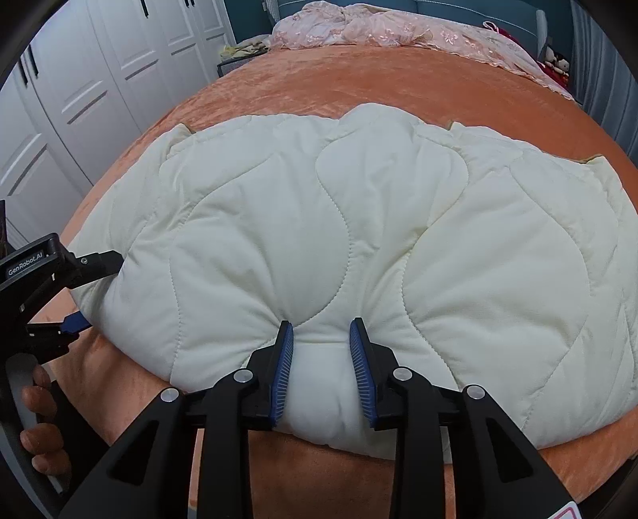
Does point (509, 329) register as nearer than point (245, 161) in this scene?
Yes

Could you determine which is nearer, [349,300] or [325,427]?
[325,427]

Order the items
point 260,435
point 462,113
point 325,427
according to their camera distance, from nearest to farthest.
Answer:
point 325,427 → point 260,435 → point 462,113

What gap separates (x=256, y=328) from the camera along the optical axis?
11.5 centimetres

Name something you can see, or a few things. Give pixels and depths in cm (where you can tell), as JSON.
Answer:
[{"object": "orange plush bed", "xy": [359, 85], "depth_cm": 38.1}, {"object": "pink lace cloth", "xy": [398, 31]}, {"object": "folded cream quilted jacket", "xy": [359, 222], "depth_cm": 13.1}]

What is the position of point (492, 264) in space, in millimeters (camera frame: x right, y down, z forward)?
(93, -3, 109)

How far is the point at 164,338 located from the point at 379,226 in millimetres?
135

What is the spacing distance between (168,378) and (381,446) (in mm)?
120

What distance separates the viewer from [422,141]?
156 millimetres

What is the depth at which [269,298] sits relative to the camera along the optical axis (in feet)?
0.39

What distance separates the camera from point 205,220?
0.14 meters

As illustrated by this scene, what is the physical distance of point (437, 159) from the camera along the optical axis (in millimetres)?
145

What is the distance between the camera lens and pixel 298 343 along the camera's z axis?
11.6cm

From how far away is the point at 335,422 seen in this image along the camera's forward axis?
0.301 ft

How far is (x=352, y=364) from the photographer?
105 millimetres

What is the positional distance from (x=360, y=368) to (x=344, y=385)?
17 mm

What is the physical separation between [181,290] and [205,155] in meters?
0.11

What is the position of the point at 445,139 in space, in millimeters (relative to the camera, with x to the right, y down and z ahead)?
(102, -105, 161)
